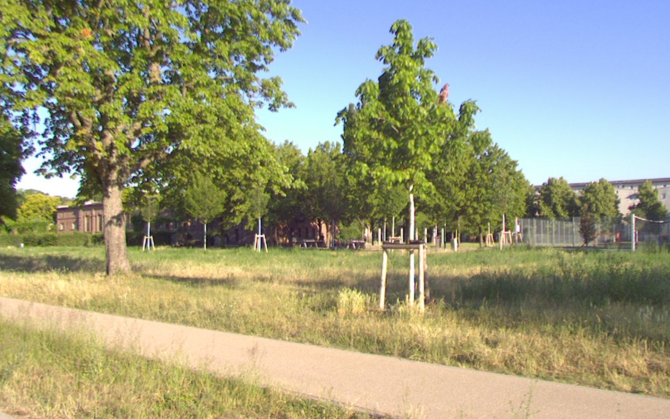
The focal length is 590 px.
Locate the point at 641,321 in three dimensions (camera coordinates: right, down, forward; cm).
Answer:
(455, 161, 854)

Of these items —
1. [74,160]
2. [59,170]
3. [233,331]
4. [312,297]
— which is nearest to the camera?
[233,331]

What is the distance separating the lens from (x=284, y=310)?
34.4 feet

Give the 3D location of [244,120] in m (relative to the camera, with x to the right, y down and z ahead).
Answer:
(-2.21, -2.12, 14.55)

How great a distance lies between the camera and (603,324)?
824 cm

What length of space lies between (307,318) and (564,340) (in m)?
4.02

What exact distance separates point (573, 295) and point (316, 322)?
4.84m

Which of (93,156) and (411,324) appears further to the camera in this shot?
(93,156)

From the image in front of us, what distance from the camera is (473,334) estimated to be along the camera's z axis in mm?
7730

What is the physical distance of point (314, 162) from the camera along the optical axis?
5453 cm

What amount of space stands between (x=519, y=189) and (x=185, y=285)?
3514cm

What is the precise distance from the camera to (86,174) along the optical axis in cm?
1626

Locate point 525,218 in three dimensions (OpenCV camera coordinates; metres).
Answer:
(14.86, 0.66, 45.47)

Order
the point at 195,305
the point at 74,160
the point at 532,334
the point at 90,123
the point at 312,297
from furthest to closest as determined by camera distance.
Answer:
the point at 74,160
the point at 312,297
the point at 90,123
the point at 195,305
the point at 532,334

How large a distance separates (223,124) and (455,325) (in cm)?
765

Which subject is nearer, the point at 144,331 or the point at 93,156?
the point at 144,331

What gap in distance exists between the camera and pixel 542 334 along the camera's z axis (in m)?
7.44

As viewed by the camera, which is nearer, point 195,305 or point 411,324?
point 411,324

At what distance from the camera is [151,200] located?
16.7 metres

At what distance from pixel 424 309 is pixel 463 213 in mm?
37666

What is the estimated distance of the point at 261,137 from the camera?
15.1m

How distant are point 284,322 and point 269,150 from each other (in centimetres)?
714

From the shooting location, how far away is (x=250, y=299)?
12.3 metres
